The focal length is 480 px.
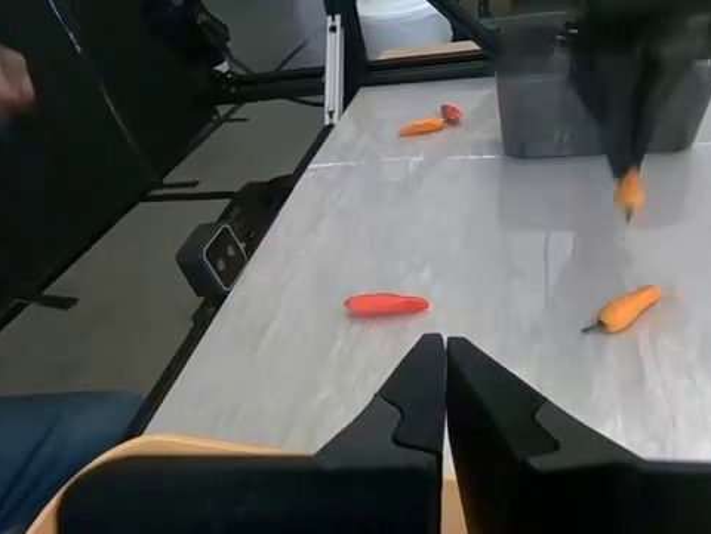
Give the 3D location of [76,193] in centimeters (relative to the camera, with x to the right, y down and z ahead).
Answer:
(-120.0, -31.8, 219.3)

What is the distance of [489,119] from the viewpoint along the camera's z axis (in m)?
0.558

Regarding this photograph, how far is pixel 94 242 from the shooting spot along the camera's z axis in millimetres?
2257

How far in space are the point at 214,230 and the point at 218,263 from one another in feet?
0.088

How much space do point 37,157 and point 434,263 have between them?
85.17 inches

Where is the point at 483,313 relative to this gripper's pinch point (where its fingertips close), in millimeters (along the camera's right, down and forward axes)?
(69, 13, 222)

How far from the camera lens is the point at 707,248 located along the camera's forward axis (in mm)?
330

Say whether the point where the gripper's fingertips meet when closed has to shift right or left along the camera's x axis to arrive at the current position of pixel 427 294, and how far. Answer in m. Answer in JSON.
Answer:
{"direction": "right", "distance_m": 0.033}

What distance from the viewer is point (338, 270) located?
399 mm

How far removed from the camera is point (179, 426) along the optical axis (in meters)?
0.312

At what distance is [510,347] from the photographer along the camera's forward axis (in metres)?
0.303

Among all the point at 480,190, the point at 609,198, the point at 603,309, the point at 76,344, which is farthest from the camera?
the point at 76,344

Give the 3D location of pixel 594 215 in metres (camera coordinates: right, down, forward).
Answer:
(0.200, -0.043, 0.385)

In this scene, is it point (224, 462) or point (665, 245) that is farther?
point (665, 245)

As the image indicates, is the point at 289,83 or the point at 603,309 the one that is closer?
the point at 603,309

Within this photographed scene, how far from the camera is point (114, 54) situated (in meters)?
2.335

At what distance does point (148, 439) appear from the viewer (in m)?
0.207

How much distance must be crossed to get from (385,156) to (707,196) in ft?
1.021

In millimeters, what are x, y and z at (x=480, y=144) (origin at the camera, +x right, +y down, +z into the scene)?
(137, -133, 515)

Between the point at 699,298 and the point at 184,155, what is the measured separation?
2822 millimetres

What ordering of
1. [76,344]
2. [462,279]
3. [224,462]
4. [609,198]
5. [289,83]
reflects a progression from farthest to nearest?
[76,344] → [289,83] → [609,198] → [462,279] → [224,462]

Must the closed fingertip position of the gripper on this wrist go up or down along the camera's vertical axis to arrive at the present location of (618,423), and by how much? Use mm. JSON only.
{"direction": "down", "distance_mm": 66}

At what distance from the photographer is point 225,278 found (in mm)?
400

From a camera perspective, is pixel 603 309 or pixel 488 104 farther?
pixel 488 104

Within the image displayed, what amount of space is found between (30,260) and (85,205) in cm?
33.8

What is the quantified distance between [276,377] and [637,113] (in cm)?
29.6

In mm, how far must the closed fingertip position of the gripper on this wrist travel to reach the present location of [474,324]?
226
